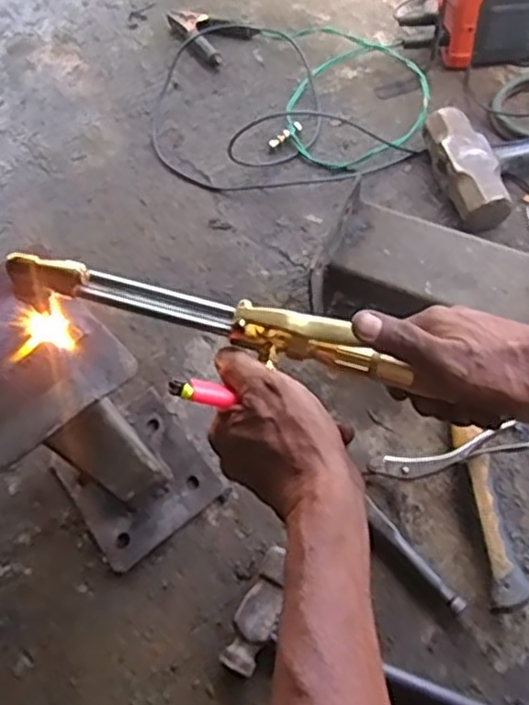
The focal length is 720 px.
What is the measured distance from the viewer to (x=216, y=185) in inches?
36.51

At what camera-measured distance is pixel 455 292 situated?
713mm

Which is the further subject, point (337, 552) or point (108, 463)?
point (108, 463)

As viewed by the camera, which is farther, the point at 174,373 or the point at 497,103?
the point at 497,103

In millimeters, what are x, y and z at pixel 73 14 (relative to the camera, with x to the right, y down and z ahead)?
(-305, -538, 1103)

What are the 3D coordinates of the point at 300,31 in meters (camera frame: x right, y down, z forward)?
(0.051, -0.465, 0.991)

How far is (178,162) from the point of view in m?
0.951

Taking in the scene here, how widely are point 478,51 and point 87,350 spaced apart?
2.294 ft

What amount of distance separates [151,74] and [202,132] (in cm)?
14.2

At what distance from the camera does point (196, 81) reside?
3.304ft

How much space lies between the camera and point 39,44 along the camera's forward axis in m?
1.077

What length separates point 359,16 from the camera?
3.406ft

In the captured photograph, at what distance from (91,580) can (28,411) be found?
24.1 cm

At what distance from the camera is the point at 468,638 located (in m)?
0.665

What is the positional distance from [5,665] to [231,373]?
41.6cm

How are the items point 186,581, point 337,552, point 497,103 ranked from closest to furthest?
point 337,552 < point 186,581 < point 497,103

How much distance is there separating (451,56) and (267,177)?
0.319 m

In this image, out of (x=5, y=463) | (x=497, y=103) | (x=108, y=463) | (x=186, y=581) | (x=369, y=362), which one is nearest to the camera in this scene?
(x=369, y=362)

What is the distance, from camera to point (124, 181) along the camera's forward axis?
3.117ft

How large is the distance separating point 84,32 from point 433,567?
0.903 metres

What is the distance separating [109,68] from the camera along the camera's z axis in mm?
1044

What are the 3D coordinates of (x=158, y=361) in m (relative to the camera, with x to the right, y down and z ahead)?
(-0.118, 0.007, 0.835)

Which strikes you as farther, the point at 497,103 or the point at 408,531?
the point at 497,103
